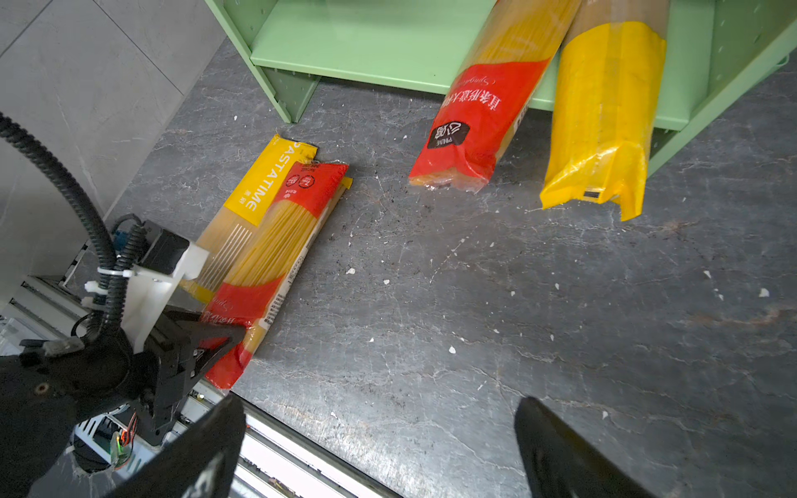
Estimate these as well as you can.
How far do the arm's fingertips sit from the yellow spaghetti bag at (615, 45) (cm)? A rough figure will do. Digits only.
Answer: 31
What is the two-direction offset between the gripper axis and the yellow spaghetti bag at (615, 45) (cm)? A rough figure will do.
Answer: 19 to the right, 12 up
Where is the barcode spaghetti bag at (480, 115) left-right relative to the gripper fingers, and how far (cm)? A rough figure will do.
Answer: 8 to the right
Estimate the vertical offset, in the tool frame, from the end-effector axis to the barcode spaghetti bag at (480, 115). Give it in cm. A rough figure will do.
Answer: 8 up
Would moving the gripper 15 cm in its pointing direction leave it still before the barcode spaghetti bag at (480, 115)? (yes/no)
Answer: Yes.
